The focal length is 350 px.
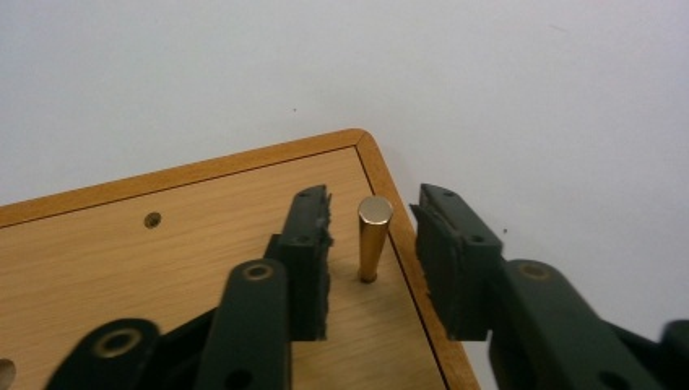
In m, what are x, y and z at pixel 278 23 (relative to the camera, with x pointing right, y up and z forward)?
(-0.039, 0.101, 0.208)

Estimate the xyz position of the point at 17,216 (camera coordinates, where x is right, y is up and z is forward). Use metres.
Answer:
(-0.116, -0.008, 0.124)

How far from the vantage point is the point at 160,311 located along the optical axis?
10.9 cm

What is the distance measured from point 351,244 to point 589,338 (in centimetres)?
7.6

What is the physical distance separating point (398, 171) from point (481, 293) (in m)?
0.093

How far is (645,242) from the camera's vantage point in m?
0.142

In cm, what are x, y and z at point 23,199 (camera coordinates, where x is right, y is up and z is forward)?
(-14.0, -0.2, 15.3)

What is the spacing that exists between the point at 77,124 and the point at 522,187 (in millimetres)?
213

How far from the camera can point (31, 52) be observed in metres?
0.196

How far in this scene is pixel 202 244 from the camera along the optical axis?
0.391ft

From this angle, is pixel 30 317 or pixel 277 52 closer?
pixel 30 317

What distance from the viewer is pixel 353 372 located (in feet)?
0.328

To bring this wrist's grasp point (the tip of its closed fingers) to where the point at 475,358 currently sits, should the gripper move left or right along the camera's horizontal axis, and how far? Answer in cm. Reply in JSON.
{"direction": "right", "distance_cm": 3.5}

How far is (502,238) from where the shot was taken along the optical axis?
5.62 inches

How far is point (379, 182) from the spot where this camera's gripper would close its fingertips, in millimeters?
22

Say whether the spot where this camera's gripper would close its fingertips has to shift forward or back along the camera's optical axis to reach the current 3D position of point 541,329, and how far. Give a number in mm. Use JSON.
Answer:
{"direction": "back", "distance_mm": 60}

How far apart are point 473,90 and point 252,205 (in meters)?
0.129

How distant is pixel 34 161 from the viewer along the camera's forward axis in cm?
16.2

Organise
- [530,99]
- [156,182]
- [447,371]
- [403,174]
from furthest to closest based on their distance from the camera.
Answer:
[530,99], [403,174], [156,182], [447,371]

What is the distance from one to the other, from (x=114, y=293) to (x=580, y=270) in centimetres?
16.7

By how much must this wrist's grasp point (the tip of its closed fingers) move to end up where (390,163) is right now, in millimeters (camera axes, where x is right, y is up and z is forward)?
(12, 21, 49)

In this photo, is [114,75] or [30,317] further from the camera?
[114,75]

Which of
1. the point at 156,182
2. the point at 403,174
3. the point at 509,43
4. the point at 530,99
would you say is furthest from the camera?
the point at 509,43

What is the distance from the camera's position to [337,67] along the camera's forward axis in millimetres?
190

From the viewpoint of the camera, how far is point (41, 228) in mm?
122

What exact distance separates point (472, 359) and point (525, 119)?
0.388 ft

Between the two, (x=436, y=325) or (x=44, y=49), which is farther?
(x=44, y=49)
